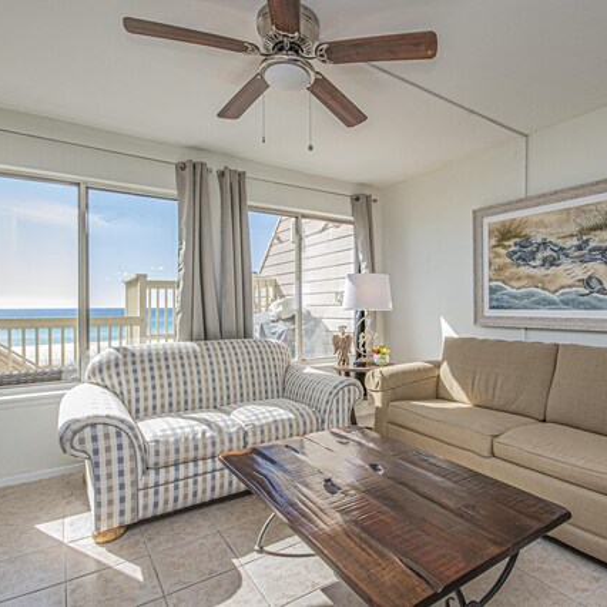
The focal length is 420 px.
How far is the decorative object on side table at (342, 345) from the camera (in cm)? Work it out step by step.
Edges: (342, 325), (341, 365)
Actual size: about 36.8 cm
Size in pixels = sqrt((342 - 341)^2 + (365 - 325)^2) = 40 px
Distance from the camera = focal length * actual size / size in pixels = 420 * 36.8 / 40 = 386.4 cm
